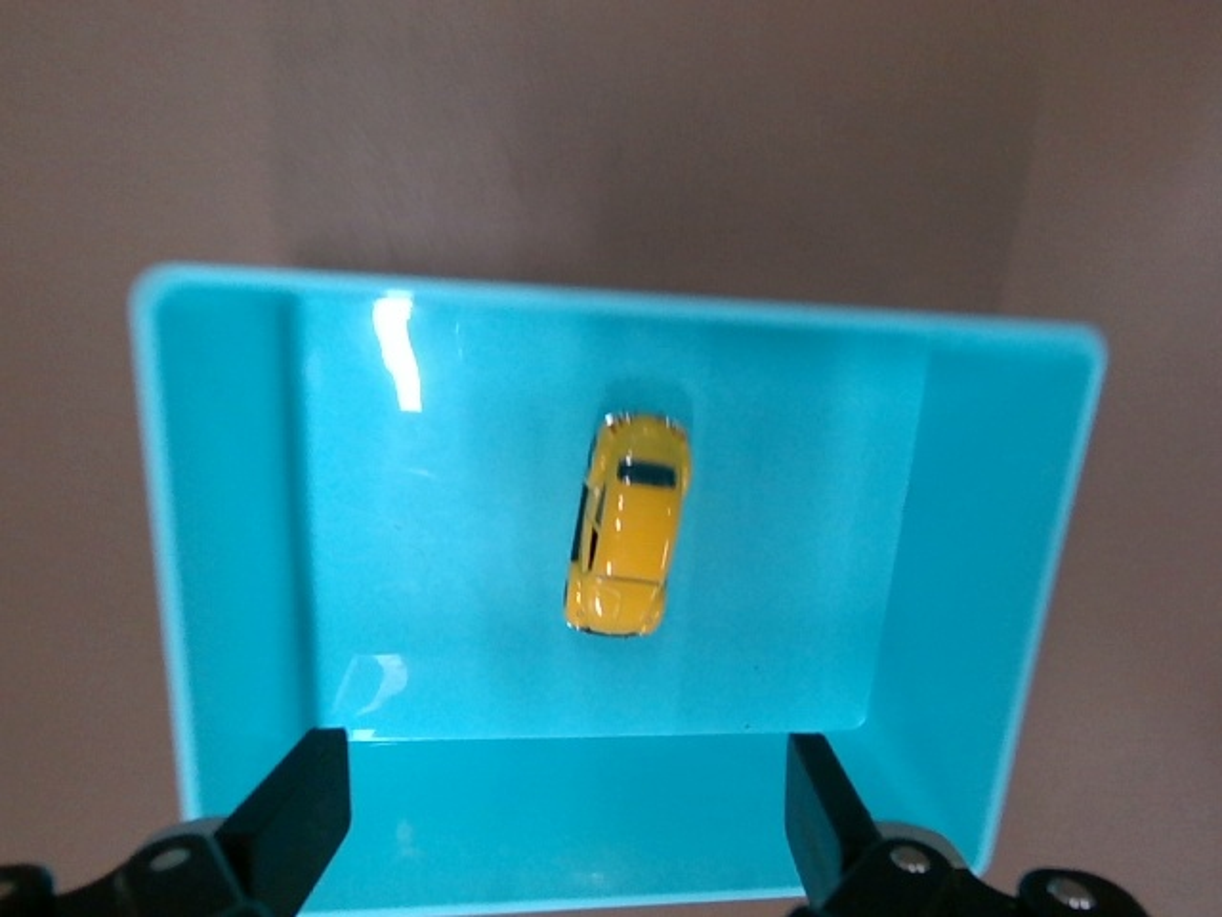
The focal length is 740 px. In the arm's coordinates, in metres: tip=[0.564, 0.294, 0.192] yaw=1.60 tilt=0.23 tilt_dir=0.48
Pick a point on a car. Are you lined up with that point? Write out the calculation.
Car: pixel (627, 522)
Spot straight below the gripper: (554, 512)
Gap right in the picture ≈ 0.027 m
Gap up in the picture ≈ 0.006 m
Picture right, in the arm's axes = (cos(yaw), sin(yaw)) = (cos(1.60), sin(1.60)) = (-0.029, 1.000)
Picture up, in the arm's axes = (-sin(yaw), cos(yaw)) = (-1.000, -0.029)
Move = gap right · picture right + gap up · picture up = 0.027 · (-0.029, 1.000) + 0.006 · (-1.000, -0.029) = (-0.007, 0.027) m
Goal = tip + move = (0.564, 0.294) + (-0.007, 0.027) = (0.557, 0.321) m
Length of the move = √((-0.007)² + 0.027²) = 0.028 m
Lined up (within 0.02 m)? 0.028 ≥ 0.02, so no
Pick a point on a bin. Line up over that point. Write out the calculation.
Bin: pixel (222, 574)
Spot straight below the gripper: (554, 512)
Gap right in the picture ≈ -0.111 m
Gap up in the picture ≈ 0.004 m
Picture right, in the arm's axes = (cos(yaw), sin(yaw)) = (cos(1.60), sin(1.60)) = (-0.029, 1.000)
Picture up, in the arm's axes = (-sin(yaw), cos(yaw)) = (-1.000, -0.029)
Move = gap right · picture right + gap up · picture up = -0.111 · (-0.029, 1.000) + 0.004 · (-1.000, -0.029) = (-0.001, -0.111) m
Goal = tip + move = (0.564, 0.294) + (-0.001, -0.111) = (0.563, 0.183) m
Length of the move = √((-0.001)² + (-0.111)²) = 0.111 m
Lined up before the move (within 0.02 m)? 0.111 ≥ 0.02, so no
